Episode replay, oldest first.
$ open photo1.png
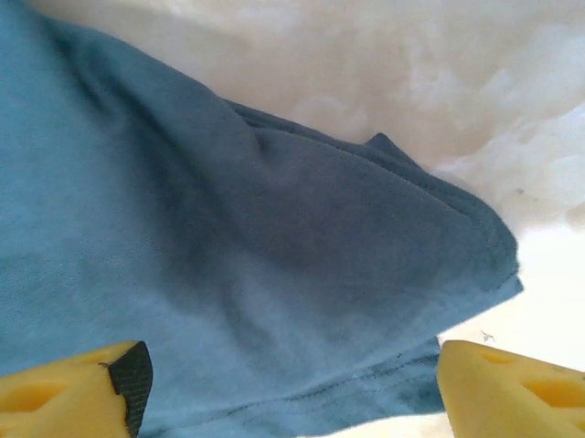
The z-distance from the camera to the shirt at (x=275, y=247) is 122 millimeters.
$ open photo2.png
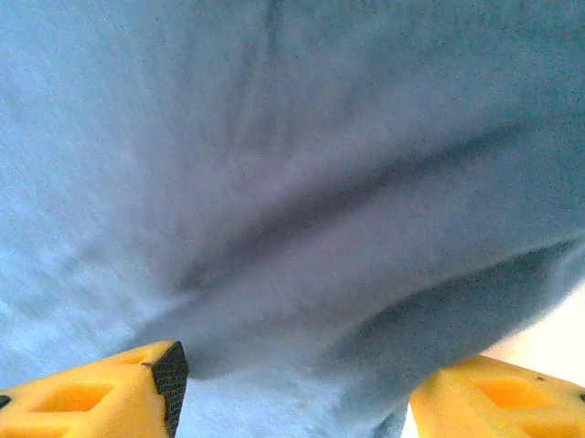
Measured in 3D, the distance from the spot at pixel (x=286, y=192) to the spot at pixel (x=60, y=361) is 108 millimeters.
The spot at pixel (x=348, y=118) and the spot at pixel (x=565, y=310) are 72 millimeters apart.
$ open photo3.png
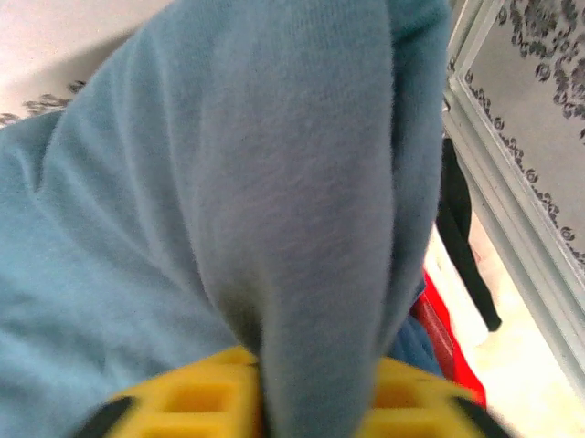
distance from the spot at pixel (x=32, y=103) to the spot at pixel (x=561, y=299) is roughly 433 millimeters
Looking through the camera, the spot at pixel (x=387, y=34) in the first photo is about 123 millimeters away.
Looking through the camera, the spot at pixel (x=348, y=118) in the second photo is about 89 millimeters away.
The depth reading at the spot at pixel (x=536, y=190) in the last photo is 321 millimeters.
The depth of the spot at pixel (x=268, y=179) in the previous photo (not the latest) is 99 millimeters.
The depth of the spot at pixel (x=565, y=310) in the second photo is 89 millimeters.
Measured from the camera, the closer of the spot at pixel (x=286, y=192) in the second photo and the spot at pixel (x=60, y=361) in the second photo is the spot at pixel (x=286, y=192) in the second photo.
